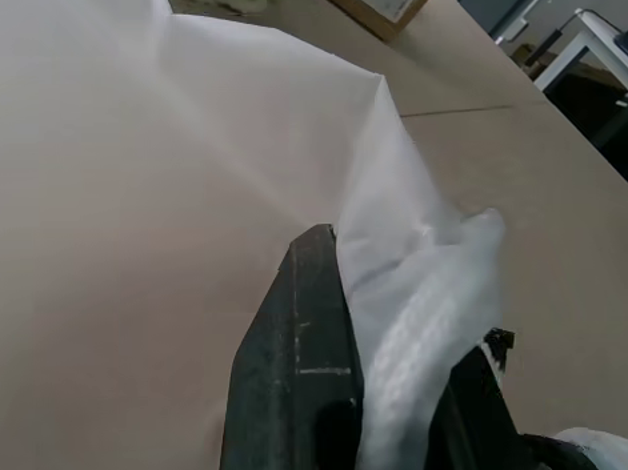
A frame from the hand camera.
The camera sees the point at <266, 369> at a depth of six centimetres.
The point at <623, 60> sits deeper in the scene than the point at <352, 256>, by one hundred eleven centimetres.
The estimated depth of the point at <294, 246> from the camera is eight centimetres.
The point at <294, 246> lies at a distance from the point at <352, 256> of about one centimetre.
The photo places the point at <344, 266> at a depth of seven centimetres.
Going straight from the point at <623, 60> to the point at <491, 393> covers one hundred thirty-eight centimetres.
